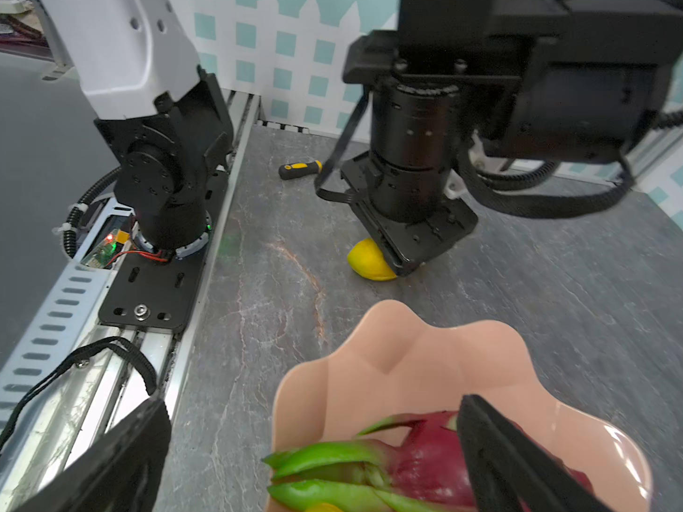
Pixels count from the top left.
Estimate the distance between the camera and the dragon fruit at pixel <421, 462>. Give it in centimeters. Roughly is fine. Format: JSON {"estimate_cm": 19}
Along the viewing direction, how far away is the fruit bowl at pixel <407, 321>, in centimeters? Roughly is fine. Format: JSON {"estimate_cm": 26}
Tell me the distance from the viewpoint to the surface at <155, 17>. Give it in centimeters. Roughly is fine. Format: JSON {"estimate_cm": 16}
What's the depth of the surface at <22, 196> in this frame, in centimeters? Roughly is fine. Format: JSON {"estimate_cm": 30}
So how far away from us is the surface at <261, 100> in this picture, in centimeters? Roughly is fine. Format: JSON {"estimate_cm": 52}
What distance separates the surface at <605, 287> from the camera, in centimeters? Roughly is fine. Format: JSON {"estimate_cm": 43}
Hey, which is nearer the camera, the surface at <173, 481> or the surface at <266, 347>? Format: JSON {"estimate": "surface at <173, 481>"}
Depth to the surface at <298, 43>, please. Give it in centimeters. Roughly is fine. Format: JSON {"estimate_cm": 46}
